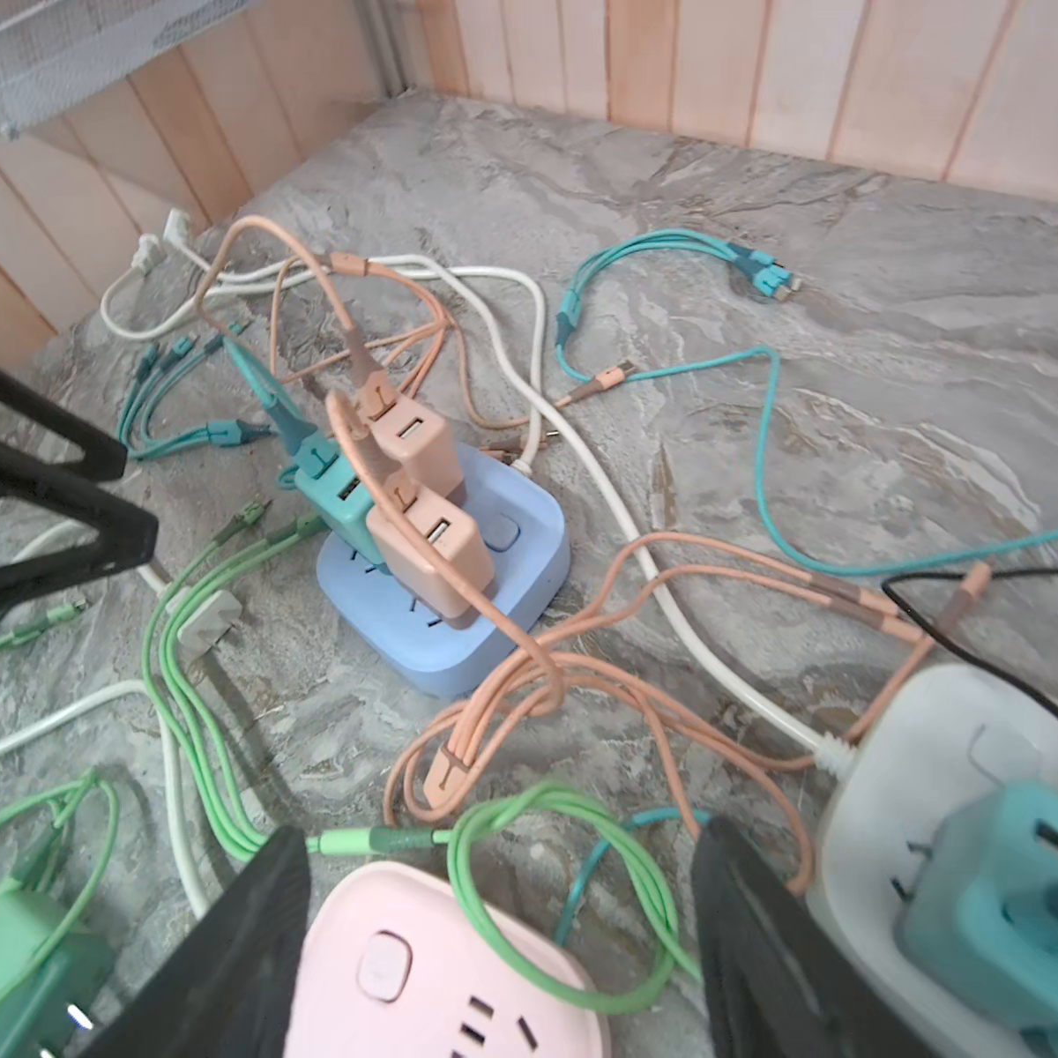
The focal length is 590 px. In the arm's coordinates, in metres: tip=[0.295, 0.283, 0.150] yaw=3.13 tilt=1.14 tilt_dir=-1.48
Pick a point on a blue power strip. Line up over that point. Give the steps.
Blue power strip: pixel (443, 655)
Going straight down, the gripper lands at: (569, 932)
Offset right in the image ≈ -0.039 m
Offset up in the image ≈ 0.085 m
Image right, in the arm's axes = (cos(yaw), sin(yaw)) = (cos(3.13), sin(3.13)) = (-1.000, 0.012)
Image up, in the arm's axes = (-sin(yaw), cos(yaw)) = (-0.012, -1.000)
Move = offset right × image right + offset up × image up = -0.039 × (-1.000, 0.012) + 0.085 × (-0.012, -1.000) = (0.038, -0.085) m
New position = tip + move = (0.295, 0.283) + (0.038, -0.085) = (0.333, 0.198) m
Distance to move = √(0.038² + (-0.085)²) = 0.093 m
Already lined up (within 0.02 m)? 0.093 ≥ 0.02, so no
